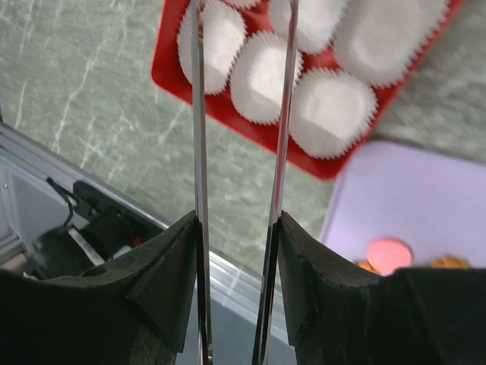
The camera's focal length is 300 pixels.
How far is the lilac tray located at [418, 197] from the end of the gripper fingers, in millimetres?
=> 224
